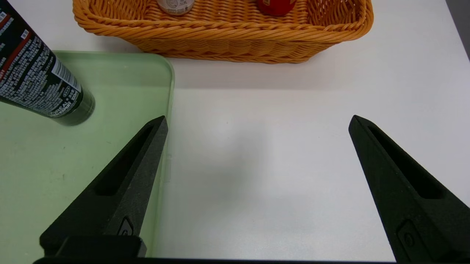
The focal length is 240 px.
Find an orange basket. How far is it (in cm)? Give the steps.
Position in the image: (224, 31)
Edge pixels: (87, 31), (367, 31)
Apparent size = 367 - 87 = 280 px
Actual size ≈ 27.0 cm
Distance from the camera = focal length × actual size / apparent size = 240 × 27.0 / 280 = 23.1 cm
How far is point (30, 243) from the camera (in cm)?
23.0
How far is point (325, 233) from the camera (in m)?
0.25
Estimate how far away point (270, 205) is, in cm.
25.4
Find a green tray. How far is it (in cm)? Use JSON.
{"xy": [56, 155], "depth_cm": 26.1}
